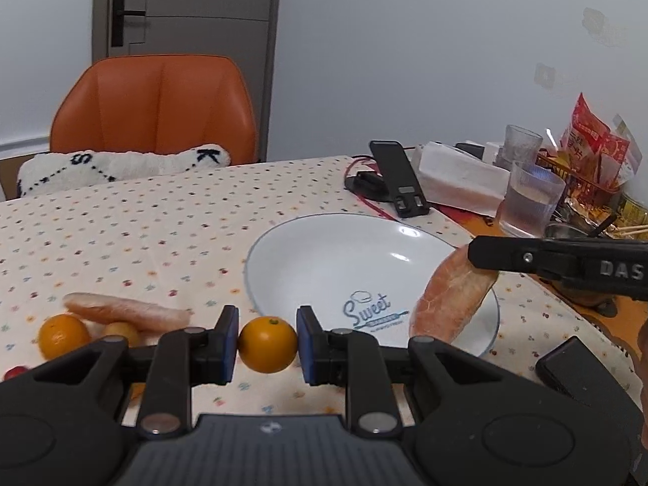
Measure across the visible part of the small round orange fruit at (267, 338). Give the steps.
Real size ≈ 2.2 cm
Endpoints: (267, 316), (267, 373)
Size in pixels = 373 - 316 = 57 px
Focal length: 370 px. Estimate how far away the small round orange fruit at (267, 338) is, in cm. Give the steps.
Distance from the camera = focal length × real size / size in pixels = 370 × 2.2 / 57 = 14.3 cm
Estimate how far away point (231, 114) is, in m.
0.753
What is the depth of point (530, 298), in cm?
31.2
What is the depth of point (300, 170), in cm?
57.5
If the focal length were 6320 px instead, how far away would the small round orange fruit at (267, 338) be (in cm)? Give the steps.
Distance from the camera = focal length × real size / size in pixels = 6320 × 2.2 / 57 = 243.9 cm
